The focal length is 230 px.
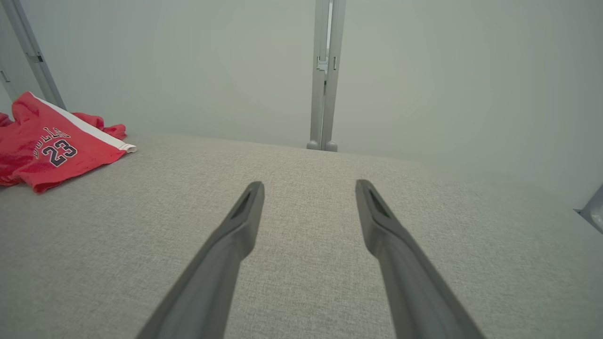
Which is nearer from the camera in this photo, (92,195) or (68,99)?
(92,195)

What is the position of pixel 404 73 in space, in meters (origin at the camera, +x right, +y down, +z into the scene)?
(0.268, -0.246, 0.592)

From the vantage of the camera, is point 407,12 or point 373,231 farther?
point 407,12

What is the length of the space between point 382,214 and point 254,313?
0.15 metres

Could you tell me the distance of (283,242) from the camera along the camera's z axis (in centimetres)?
24.2

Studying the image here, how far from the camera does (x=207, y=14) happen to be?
626mm

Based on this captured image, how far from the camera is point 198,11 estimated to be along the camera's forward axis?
0.63 m

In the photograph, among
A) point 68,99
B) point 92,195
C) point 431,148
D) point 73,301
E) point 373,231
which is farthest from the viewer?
point 68,99

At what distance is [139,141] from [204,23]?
399 mm

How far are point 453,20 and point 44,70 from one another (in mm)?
1300

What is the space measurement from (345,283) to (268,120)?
0.60 m

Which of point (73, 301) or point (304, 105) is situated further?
point (304, 105)

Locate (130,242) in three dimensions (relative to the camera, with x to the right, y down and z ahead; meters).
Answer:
(-0.177, 0.078, 0.236)

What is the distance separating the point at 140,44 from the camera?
69.5cm

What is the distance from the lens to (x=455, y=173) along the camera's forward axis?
0.39 meters

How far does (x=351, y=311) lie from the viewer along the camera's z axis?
0.19 metres

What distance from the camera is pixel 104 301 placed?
18.6cm

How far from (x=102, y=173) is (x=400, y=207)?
1.432 ft

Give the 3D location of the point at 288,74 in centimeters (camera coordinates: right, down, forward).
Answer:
(-3.6, -26.9, 66.3)

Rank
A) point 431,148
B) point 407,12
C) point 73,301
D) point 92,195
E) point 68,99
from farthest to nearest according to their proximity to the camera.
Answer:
point 68,99 → point 431,148 → point 407,12 → point 92,195 → point 73,301

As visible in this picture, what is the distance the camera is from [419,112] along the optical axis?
62.5cm

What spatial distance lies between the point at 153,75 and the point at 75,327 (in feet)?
2.51

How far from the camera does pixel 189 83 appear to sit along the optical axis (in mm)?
725
